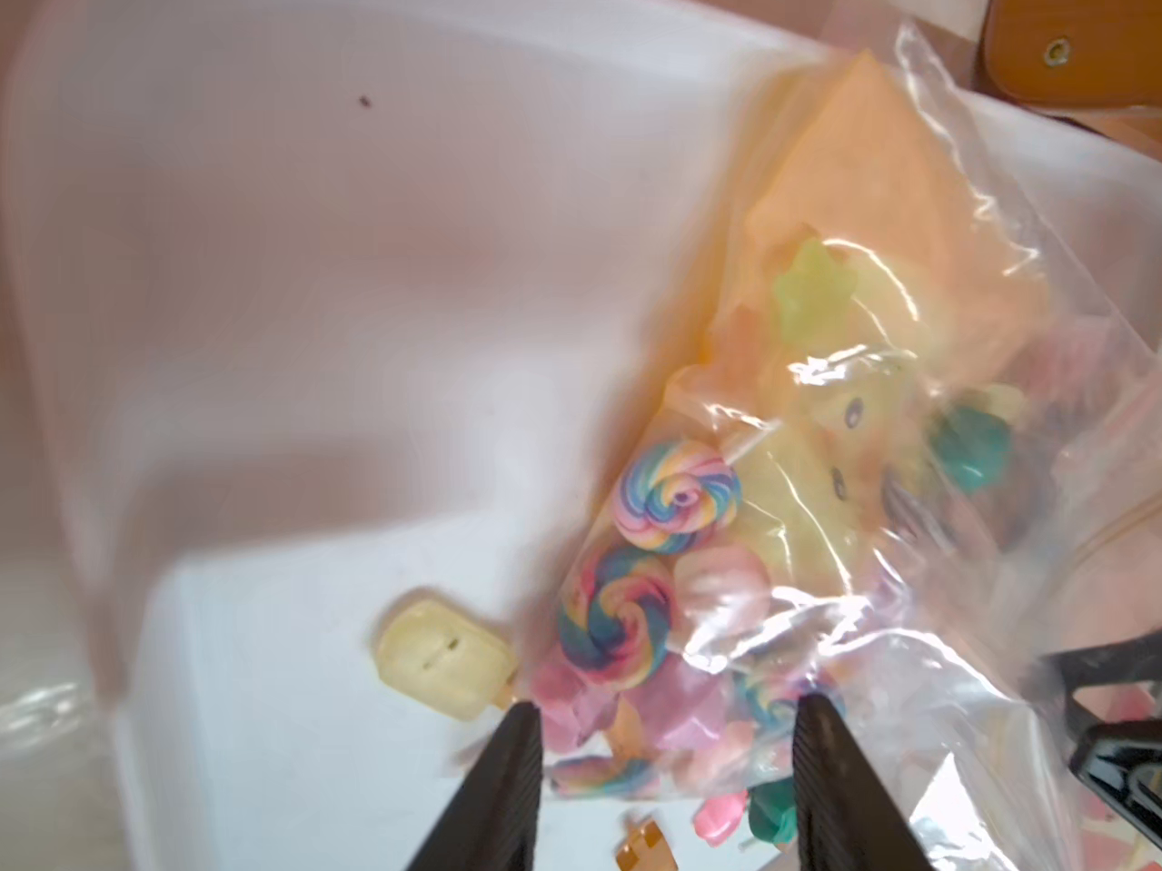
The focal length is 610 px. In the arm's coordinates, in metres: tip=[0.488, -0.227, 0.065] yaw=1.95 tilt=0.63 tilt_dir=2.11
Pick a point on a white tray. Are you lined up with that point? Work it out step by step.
White tray: pixel (369, 145)
Going straight down, the gripper lands at: (538, 577)
Error right in the picture ≈ -0.020 m
Error up in the picture ≈ 0.079 m
Picture right, in the arm's axes = (cos(yaw), sin(yaw)) = (cos(1.95), sin(1.95)) = (-0.370, 0.929)
Picture up, in the arm's axes = (-sin(yaw), cos(yaw)) = (-0.929, -0.370)
Move = error right · picture right + error up · picture up = -0.020 · (-0.370, 0.929) + 0.079 · (-0.929, -0.370) = (-0.066, -0.048) m
Target = tip + move = (0.488, -0.227) + (-0.066, -0.048) = (0.422, -0.275) m
Distance to move = √((-0.066)² + (-0.048)²) = 0.082 m
Lined up (within 0.02 m)? 0.082 ≥ 0.02, so no
